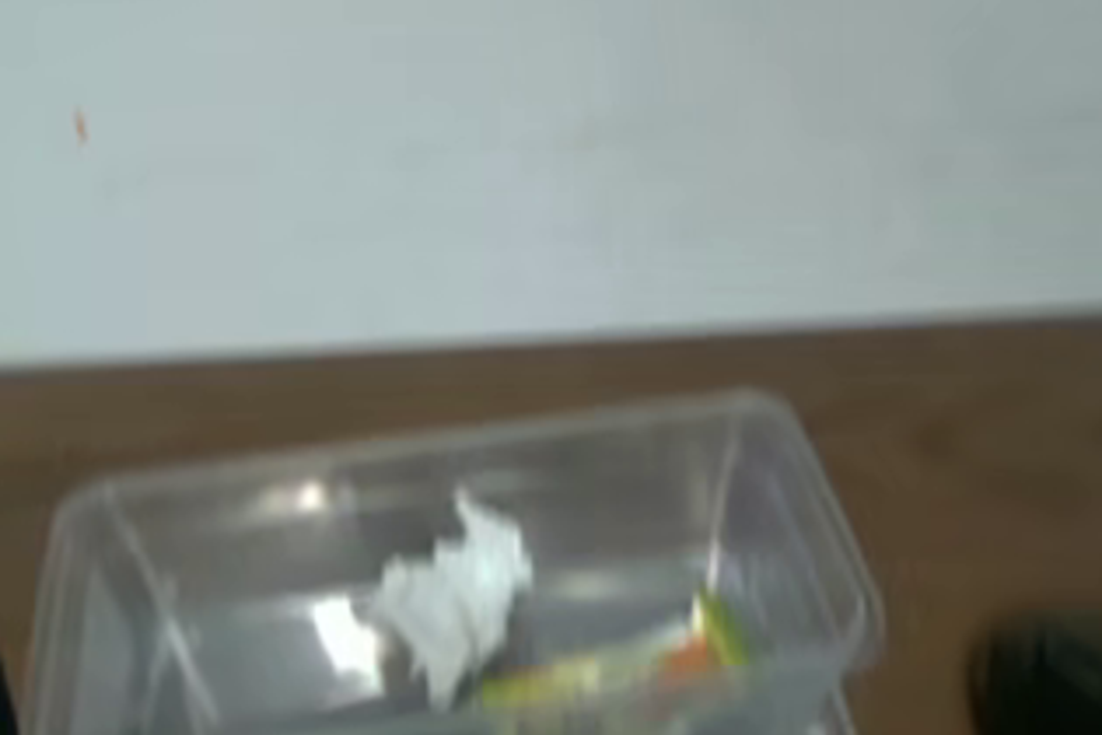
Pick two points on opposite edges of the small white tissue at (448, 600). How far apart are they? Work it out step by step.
Real size ≈ 7.0 cm
Opposite edges: (410, 645), (514, 526)
Apparent size = √((514 − 410)² + (645 − 526)²) = 158 px
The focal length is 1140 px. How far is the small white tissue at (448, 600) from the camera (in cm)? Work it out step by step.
Depth = focal length × real size / apparent size = 1140 × 7.0 / 158 = 50.5 cm
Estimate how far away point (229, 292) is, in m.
0.691
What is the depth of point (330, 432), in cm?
66.3
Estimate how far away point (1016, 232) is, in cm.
67.3
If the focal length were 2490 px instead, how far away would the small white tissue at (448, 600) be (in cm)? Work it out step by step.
Depth = focal length × real size / apparent size = 2490 × 7.0 / 158 = 110.3 cm
